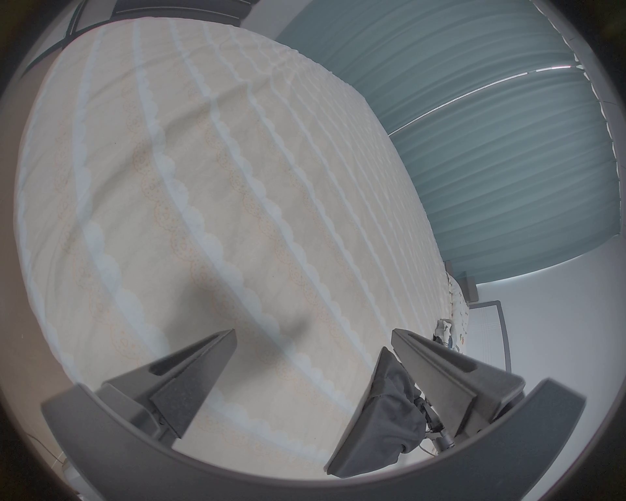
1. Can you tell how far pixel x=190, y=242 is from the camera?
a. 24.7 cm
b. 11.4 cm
b
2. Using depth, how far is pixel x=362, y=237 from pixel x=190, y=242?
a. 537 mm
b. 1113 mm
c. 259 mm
c
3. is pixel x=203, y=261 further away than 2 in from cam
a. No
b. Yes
b
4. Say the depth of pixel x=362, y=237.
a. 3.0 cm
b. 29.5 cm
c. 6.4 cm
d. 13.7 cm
b
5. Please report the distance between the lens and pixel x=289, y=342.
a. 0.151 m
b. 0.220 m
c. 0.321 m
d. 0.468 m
a
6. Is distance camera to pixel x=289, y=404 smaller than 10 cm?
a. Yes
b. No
b
